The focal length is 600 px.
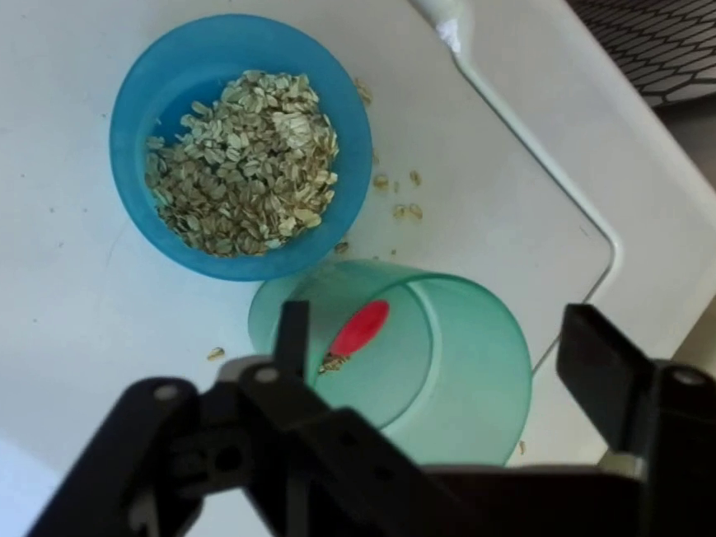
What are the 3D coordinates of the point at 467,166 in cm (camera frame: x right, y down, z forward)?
(6.6, -6.1, 36.9)

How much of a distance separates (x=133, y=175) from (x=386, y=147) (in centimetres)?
14.2

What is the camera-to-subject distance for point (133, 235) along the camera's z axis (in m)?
0.297

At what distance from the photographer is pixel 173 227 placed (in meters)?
0.286

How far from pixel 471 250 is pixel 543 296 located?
0.063 m

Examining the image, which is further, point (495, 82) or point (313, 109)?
point (495, 82)

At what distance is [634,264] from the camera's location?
42.6 centimetres

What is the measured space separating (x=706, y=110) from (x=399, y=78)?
49.9 centimetres

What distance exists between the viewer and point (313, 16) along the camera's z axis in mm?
325

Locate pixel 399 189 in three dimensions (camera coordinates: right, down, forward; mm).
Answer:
(23, -45, 351)

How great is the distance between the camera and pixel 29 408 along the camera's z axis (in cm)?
28.7

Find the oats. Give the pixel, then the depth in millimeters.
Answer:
(247, 170), 306 millimeters

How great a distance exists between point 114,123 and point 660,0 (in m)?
0.833

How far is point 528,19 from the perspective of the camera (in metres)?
0.375

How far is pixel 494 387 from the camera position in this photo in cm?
24.1

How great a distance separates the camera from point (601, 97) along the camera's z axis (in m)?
0.400

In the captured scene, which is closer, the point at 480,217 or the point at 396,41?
the point at 396,41

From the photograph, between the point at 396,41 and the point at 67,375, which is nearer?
the point at 67,375

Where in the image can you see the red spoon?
[359,328]
